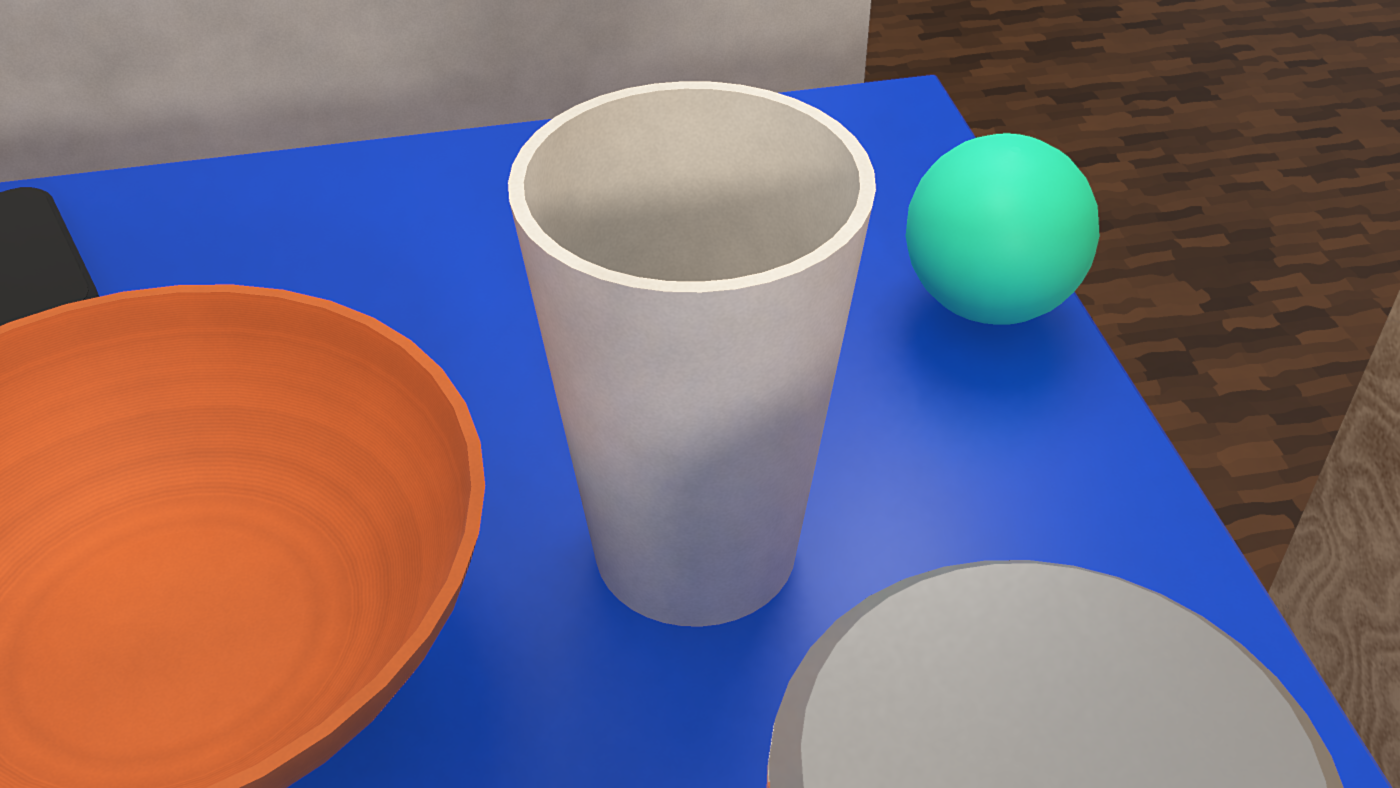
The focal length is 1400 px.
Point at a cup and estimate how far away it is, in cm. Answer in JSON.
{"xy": [687, 361], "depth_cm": 26.1}
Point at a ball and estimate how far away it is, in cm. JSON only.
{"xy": [1002, 229], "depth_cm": 37.3}
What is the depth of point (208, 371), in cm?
35.8
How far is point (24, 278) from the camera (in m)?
0.41
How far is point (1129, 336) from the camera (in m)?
1.53
